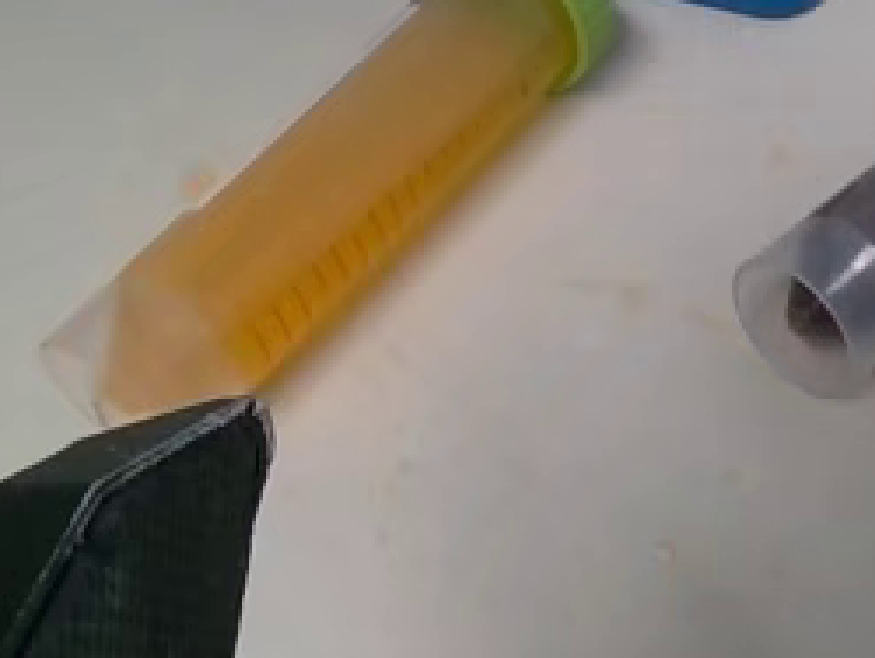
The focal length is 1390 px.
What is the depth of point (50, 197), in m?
0.244
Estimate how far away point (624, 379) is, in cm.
23.7
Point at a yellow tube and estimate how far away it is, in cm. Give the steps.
Position in the image: (246, 281)
Endpoints: (287, 132), (402, 250)
Span in the image = √((402 - 287)² + (250 - 132)²) = 165 px
Real span ≈ 2.8 cm
Distance from the camera = focal length · real span / span in the image = 1390 · 2.8 / 165 = 23.6 cm
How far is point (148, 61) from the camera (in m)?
0.266
